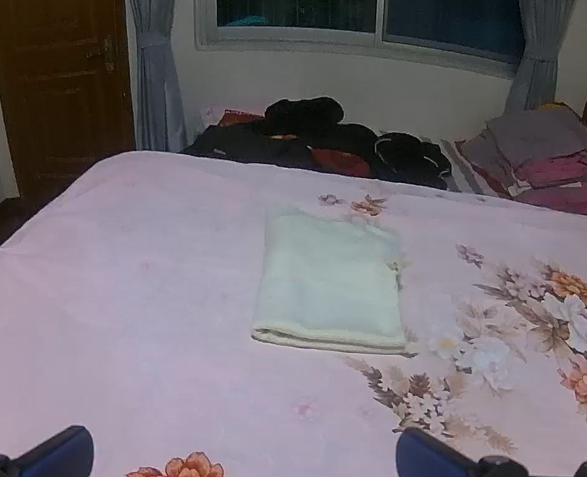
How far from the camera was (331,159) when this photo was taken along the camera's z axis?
1636mm

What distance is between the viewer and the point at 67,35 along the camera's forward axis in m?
2.144

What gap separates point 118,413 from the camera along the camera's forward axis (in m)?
0.371

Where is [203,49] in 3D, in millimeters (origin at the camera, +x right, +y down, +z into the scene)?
(-429, -971, 2210)

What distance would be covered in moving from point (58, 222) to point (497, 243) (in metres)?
0.714

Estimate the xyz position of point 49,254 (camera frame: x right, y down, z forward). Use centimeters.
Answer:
(-34.1, 1.3, 59.6)

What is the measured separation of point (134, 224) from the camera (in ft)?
2.292

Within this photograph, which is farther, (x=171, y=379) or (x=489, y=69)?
(x=489, y=69)

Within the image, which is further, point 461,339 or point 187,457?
point 461,339

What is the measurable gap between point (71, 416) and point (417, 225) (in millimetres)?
622

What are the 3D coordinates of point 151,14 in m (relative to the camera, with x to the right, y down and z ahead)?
(-0.634, -1.094, 1.981)

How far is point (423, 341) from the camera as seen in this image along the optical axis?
1.581 ft

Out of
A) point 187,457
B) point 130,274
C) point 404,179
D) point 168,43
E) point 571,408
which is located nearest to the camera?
point 187,457

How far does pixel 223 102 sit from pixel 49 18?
3.583ft

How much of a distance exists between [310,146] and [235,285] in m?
1.254

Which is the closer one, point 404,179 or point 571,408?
point 571,408

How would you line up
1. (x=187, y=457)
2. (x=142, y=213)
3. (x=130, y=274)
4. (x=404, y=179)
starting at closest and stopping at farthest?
1. (x=187, y=457)
2. (x=130, y=274)
3. (x=142, y=213)
4. (x=404, y=179)

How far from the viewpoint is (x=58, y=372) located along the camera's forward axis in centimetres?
40.3

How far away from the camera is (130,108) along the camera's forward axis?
232.8 cm

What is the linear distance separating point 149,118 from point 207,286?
6.270 feet

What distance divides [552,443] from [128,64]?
241.7 centimetres

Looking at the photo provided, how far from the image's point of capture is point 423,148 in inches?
68.79

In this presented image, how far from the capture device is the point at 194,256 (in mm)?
619
